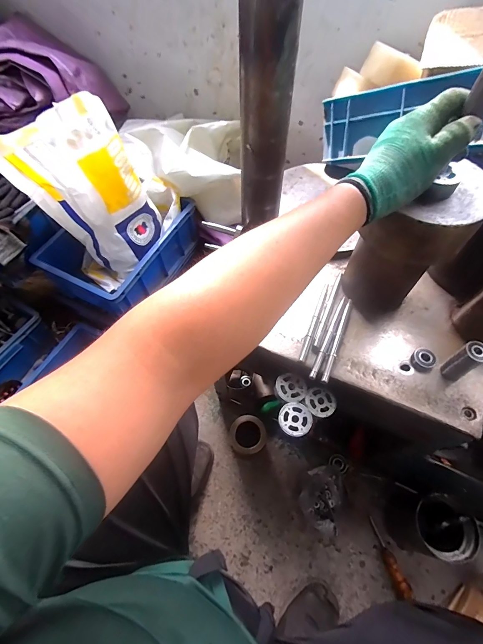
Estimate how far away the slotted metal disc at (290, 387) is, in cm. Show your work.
Opposite edges: (274, 387), (307, 387)
Real span ≈ 5.5 cm
Span in pixels = 307 - 274 = 33 px
Focal length ≈ 310 px
Distance = focal length · real span / span in pixels = 310 · 5.5 / 33 = 51.7 cm
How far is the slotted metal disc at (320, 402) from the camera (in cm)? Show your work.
Opposite edges: (304, 402), (336, 402)
Real span ≈ 5.3 cm
Span in pixels = 336 - 304 = 32 px
Distance = focal length · real span / span in pixels = 310 · 5.3 / 32 = 51.3 cm
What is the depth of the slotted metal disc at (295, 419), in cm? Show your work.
Opposite edges: (277, 419), (313, 419)
Real span ≈ 5.7 cm
Span in pixels = 313 - 277 = 36 px
Distance = focal length · real span / span in pixels = 310 · 5.7 / 36 = 49.1 cm
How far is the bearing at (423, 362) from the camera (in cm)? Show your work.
Opposite edges: (410, 360), (436, 360)
Real span ≈ 4.2 cm
Span in pixels = 436 - 410 = 26 px
Distance = focal length · real span / span in pixels = 310 · 4.2 / 26 = 50.1 cm
